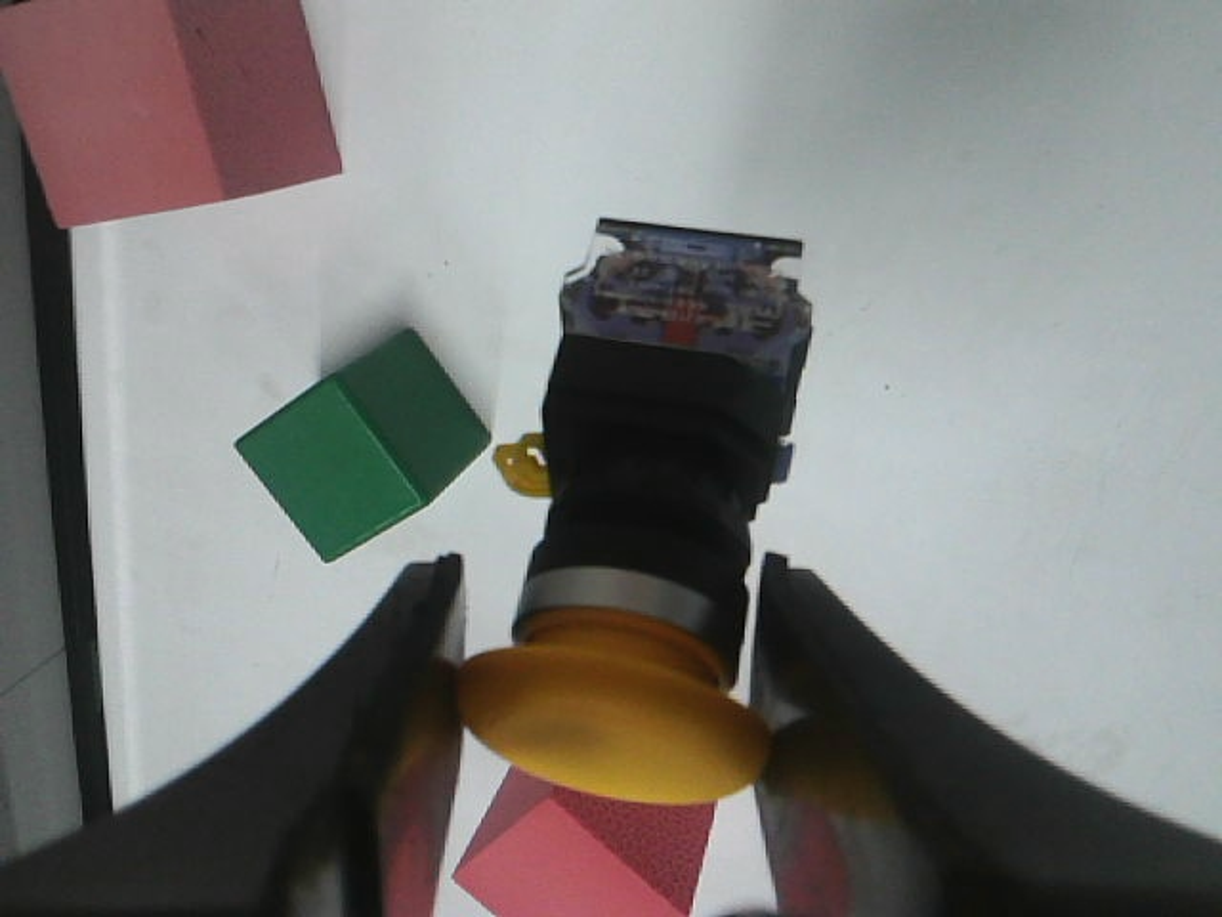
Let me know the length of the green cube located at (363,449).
6.3 centimetres

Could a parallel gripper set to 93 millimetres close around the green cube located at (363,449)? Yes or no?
yes

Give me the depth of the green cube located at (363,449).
26.7 centimetres

